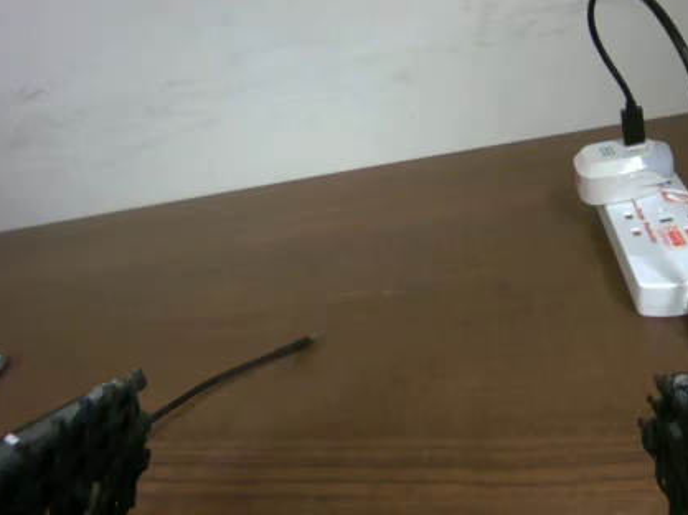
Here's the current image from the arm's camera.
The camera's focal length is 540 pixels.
Input: Report the depth value at the white adapter at 624,170. Give it in centimeters.
Output: I'd estimate 39.3 cm.
Input: will need to grip the white adapter at 624,170, how wide is it
Give it in centimeters.
Output: 4.5 cm wide.
Input: How long is the white adapter at 624,170 from one end to the other? Give it in centimeters.
Output: Best guess, 7.0 cm.
